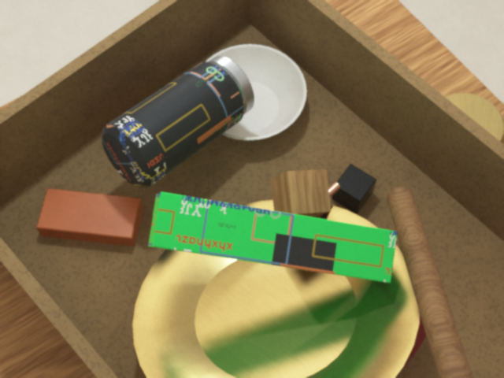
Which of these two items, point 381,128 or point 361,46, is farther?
point 381,128

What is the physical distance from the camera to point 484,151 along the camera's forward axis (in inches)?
27.74

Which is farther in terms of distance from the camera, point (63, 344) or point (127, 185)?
point (127, 185)

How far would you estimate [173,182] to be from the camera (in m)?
0.815

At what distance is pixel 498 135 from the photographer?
799mm

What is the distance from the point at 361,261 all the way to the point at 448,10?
1.571 meters

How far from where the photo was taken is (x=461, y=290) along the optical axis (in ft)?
2.482

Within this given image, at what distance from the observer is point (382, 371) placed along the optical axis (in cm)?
61.7

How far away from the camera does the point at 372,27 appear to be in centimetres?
90.8

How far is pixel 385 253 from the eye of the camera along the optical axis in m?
0.650

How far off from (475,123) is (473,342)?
0.208m

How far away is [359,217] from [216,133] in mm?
161

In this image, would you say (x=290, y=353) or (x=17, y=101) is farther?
(x=17, y=101)

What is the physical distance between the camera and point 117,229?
767mm

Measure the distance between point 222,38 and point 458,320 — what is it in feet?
1.344

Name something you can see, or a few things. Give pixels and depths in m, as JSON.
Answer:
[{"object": "cube", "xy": [354, 188], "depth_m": 0.774}, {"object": "box", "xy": [272, 237], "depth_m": 0.629}]

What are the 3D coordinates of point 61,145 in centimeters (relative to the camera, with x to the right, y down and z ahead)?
(-20.0, -4.6, 80.8)

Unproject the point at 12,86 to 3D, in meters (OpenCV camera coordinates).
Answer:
(-0.613, -0.263, 1.965)
